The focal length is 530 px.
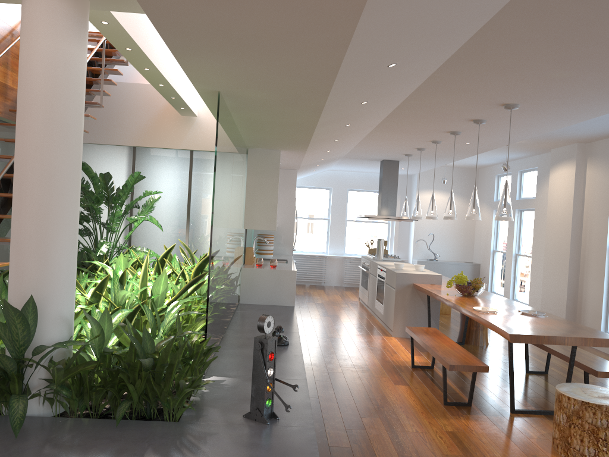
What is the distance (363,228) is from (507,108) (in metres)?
7.30

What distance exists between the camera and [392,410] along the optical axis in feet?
13.5

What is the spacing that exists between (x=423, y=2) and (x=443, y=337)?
12.1 feet

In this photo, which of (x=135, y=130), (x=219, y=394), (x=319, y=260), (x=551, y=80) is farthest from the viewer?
(x=319, y=260)

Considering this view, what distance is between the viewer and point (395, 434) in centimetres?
366

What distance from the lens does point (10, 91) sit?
5280 mm

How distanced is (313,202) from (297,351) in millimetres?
7587

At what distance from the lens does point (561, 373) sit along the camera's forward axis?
216 inches

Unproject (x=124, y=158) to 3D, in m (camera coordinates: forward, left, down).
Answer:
(7.00, 2.39, -0.93)

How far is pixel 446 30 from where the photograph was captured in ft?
8.74

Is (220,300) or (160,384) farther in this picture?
(220,300)

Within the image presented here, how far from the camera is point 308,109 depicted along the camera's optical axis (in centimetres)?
393

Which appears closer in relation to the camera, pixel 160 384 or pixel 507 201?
pixel 160 384

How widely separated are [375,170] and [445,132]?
192 inches

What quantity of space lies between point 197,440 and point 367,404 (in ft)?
6.66

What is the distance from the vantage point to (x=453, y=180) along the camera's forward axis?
36.6ft

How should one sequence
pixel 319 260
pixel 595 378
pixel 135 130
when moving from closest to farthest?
pixel 595 378 < pixel 135 130 < pixel 319 260

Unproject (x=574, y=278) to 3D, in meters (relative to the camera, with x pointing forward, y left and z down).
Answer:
(7.29, -3.73, 0.69)

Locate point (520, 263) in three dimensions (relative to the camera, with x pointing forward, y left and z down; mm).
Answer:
(9203, -3762, 617)

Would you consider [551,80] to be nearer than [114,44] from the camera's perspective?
Yes

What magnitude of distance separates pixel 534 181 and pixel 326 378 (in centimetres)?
583

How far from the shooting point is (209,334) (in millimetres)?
3676

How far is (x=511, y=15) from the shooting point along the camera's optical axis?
2626 millimetres
